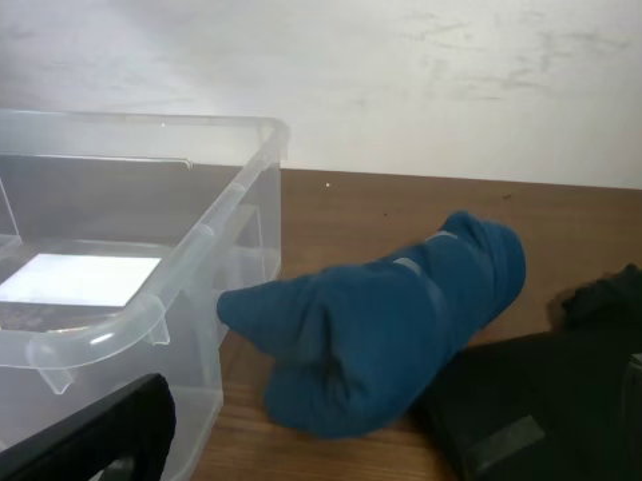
Query: In this picture, the grey strip seen at (520, 433) is left of the gripper or right?
Result: right
Query: In this picture, the container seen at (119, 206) is left of the gripper or right?
Result: left
Query: In the wrist image, what vertical offset does the grey strip seen at (520, 433) have from the end effector's pointing axis in centimetres?
Result: down: 10.7
Query: Estimate depth: the container. I need it in centimetres. Just the number.
Result: 42.7
Query: What is the distance between the camera and the grey strip seen at (520, 433) in centimetres? Just the number.
Result: 21.5
